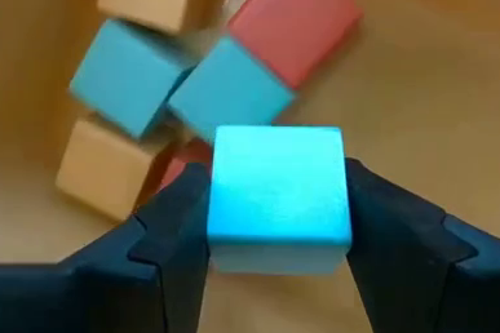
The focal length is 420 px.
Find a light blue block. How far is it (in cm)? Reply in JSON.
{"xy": [279, 213], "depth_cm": 8.9}
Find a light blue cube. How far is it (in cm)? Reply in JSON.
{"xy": [231, 93], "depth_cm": 13.6}
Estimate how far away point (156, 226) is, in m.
0.069
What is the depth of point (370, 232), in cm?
8.3
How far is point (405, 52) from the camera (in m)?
0.151
